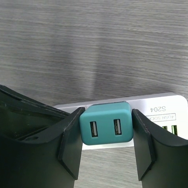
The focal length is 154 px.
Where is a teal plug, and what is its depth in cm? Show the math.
Location: (106, 126)
Opposite edges: (80, 126), (132, 121)
Size in the image = sqrt((132 - 80)^2 + (126 - 121)^2) = 52 px
Real size: about 3.9 cm
Depth = focal length * real size / size in the image = 154 * 3.9 / 52 = 11.6 cm
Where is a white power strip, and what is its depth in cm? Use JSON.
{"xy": [169, 105], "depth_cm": 15.1}
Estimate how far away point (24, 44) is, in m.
0.196
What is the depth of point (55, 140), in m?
0.072
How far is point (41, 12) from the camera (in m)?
0.190
